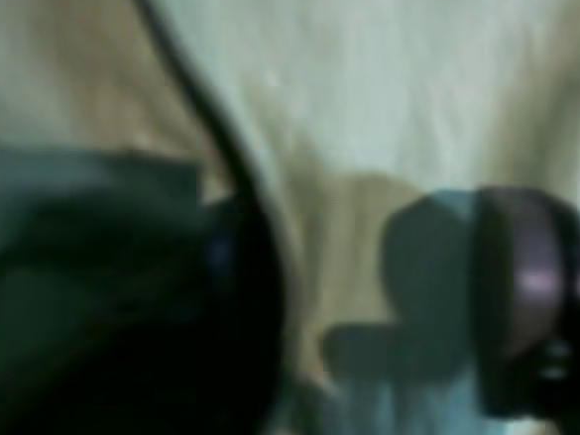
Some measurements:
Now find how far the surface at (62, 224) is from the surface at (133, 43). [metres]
It comes to 0.036 metres.
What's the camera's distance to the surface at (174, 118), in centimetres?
I'd estimate 11.3 centimetres.
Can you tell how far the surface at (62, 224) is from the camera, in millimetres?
Maybe 105 millimetres.
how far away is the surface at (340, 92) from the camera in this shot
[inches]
That's 4.7 inches.
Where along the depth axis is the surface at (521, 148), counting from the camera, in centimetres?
The depth is 12.6 centimetres.
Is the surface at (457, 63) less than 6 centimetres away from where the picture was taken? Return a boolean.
False
